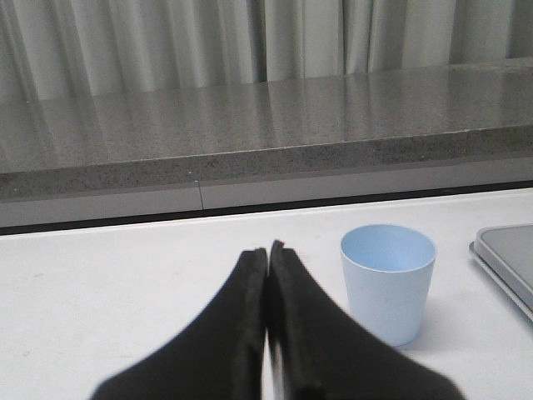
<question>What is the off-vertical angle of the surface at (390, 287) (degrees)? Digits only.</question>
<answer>6</answer>
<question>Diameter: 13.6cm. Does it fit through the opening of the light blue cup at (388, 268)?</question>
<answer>no</answer>
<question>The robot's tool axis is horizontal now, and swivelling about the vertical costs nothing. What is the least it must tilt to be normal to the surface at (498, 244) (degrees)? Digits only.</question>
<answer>89</answer>
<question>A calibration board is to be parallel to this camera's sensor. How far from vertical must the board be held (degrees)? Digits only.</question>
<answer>25</answer>
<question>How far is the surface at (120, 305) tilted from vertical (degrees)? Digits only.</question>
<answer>90</answer>
